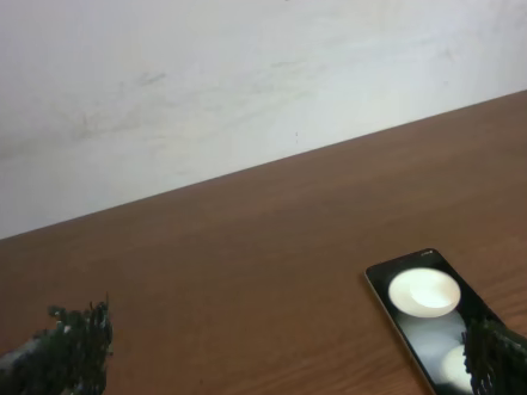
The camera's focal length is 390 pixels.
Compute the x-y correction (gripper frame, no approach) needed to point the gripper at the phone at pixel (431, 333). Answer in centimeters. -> 10.1 cm to the right, 14.1 cm down
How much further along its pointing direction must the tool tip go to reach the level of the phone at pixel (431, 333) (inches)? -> approx. 5.6 in
